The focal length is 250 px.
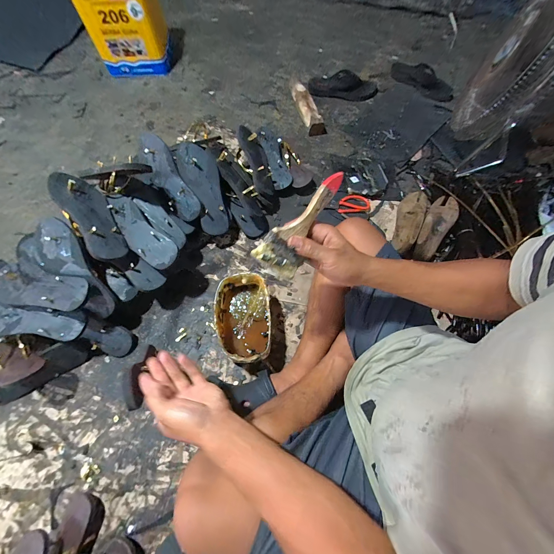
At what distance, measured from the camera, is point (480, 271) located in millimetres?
355

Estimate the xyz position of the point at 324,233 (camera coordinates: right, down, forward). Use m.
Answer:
(0.069, -0.063, 0.363)

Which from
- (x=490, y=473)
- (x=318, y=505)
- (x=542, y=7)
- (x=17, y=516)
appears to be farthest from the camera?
(x=542, y=7)

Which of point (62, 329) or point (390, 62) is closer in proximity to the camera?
point (62, 329)

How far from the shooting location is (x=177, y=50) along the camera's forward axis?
42.04 inches

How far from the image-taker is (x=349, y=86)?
3.233 feet

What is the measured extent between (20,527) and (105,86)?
53.93 inches

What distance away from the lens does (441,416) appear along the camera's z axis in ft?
0.88

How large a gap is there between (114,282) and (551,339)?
736mm

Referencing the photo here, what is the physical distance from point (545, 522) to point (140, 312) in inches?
28.95

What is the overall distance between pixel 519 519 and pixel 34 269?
2.606ft

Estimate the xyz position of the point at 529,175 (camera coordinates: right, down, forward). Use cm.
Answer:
(85.3, -34.3, 84.8)

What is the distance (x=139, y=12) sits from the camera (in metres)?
0.87

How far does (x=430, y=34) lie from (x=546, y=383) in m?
1.49

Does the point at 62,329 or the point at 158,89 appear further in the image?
the point at 158,89

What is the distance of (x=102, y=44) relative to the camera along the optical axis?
0.94 meters

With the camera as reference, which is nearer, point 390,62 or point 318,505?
point 318,505

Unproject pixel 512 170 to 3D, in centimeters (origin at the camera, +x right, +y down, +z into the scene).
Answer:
(79.7, -36.0, 84.8)

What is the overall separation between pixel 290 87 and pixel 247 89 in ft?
0.58

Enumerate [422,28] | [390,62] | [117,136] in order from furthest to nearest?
[422,28]
[390,62]
[117,136]

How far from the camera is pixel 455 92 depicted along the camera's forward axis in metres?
0.93

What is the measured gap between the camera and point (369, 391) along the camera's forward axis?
0.45m

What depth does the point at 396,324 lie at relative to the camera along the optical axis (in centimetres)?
47.3
